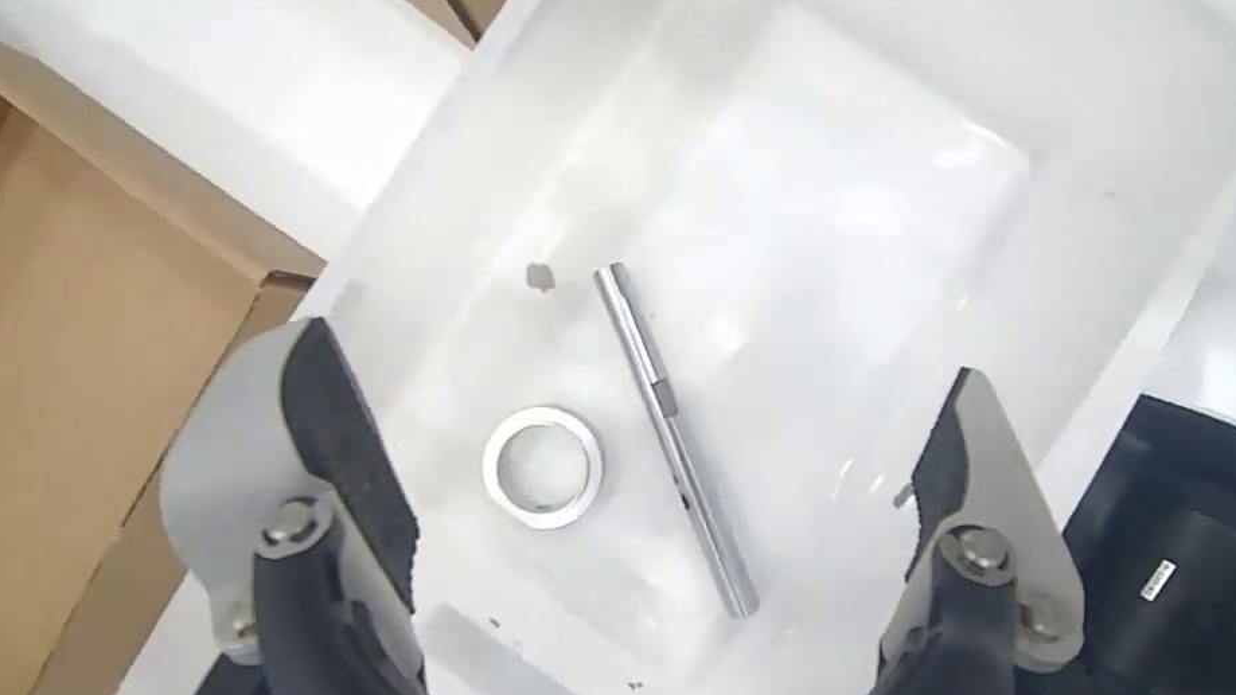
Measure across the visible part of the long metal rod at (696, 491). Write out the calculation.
Physical span ~ 15.9 cm
Edges: (605, 266), (746, 615)
Span in the image = sqrt((746 - 605)**2 + (615 - 266)**2) = 376 px
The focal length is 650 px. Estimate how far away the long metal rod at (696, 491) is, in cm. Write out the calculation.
Distance = focal length * physical span / span in the image = 650 * 15.9 / 376 = 27.5 cm
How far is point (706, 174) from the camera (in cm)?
27.8
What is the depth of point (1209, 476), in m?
0.522
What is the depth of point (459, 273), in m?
0.282
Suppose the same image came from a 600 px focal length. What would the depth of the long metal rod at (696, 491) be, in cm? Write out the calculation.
Distance = focal length * physical span / span in the image = 600 * 15.9 / 376 = 25.4 cm
